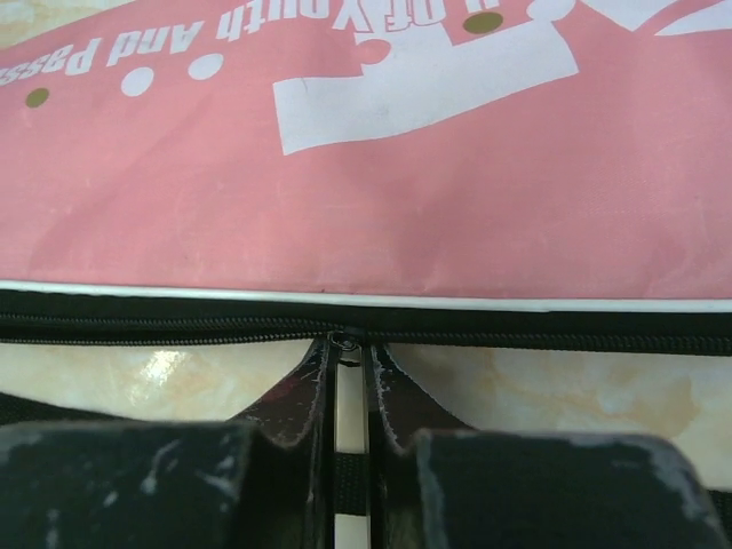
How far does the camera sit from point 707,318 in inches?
4.48

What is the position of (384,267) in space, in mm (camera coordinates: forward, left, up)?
(122, -5, 3)

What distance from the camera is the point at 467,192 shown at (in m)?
0.125

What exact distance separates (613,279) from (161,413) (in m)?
0.156

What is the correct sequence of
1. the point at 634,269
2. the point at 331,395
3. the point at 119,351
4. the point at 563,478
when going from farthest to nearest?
the point at 119,351, the point at 634,269, the point at 331,395, the point at 563,478

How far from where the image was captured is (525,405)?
0.470 feet

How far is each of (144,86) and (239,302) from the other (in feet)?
0.284

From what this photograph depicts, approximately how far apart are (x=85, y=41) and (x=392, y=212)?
142 millimetres

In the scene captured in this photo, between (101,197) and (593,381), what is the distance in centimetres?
16.9

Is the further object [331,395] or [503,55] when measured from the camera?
[503,55]

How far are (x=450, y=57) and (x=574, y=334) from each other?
9.2 centimetres

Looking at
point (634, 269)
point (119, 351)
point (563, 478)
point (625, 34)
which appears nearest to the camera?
point (563, 478)

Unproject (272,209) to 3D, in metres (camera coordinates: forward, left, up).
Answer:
(0.131, 0.027, 0.020)

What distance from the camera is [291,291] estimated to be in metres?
0.125

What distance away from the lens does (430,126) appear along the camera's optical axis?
132 mm

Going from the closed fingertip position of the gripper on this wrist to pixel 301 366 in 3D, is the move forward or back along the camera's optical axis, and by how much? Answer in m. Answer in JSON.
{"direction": "back", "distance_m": 0.042}

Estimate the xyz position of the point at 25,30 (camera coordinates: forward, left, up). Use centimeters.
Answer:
(21.6, 16.5, 12.1)

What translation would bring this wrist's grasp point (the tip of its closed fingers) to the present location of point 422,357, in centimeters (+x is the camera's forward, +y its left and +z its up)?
(0.2, -2.3, -0.7)

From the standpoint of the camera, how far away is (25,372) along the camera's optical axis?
179mm

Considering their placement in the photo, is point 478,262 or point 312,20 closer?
point 478,262

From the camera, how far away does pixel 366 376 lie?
10.1 cm

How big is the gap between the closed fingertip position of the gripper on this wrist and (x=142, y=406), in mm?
87

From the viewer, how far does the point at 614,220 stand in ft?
0.380

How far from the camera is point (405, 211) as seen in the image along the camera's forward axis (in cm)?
12.5

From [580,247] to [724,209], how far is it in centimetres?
3.6

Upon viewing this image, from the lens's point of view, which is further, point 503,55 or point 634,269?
point 503,55

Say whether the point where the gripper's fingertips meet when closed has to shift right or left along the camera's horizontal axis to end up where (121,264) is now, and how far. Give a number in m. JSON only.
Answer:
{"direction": "left", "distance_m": 0.071}
